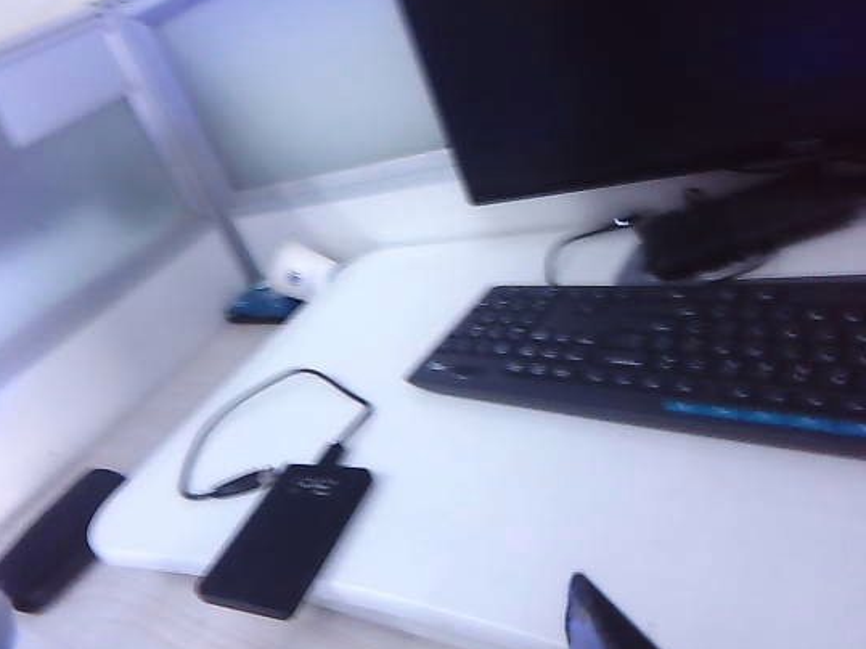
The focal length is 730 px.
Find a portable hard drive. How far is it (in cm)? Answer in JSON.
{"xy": [267, 566], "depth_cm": 47.4}
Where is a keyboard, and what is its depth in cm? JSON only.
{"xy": [739, 360], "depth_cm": 44.4}
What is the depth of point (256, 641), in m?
0.519
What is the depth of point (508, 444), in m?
0.498
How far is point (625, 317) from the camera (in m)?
0.532
